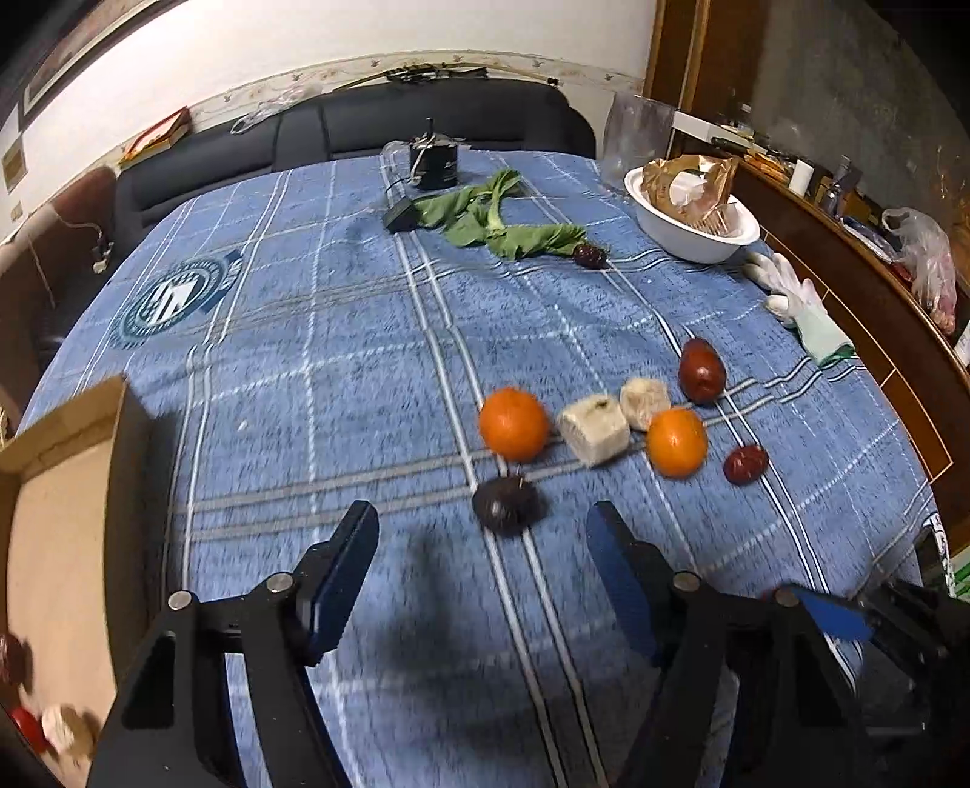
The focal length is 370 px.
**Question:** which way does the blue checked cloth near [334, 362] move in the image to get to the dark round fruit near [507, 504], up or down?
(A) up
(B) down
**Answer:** B

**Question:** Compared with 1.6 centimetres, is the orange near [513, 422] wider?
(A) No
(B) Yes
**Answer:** B

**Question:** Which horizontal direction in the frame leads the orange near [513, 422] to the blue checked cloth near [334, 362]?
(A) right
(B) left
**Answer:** B

